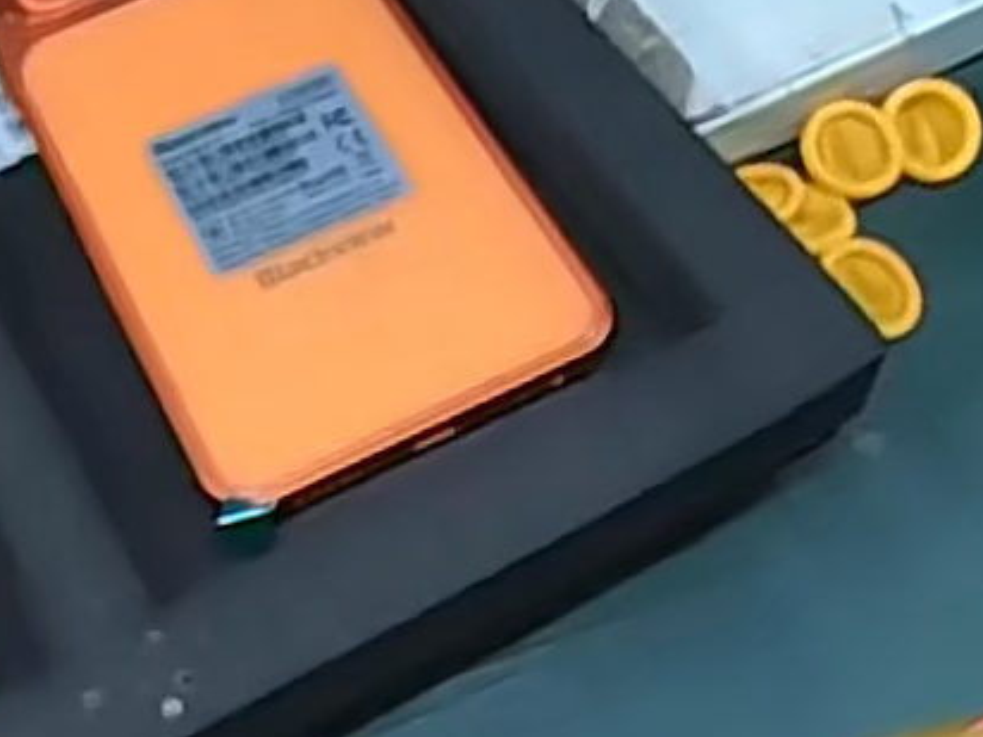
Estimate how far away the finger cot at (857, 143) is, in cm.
31.8
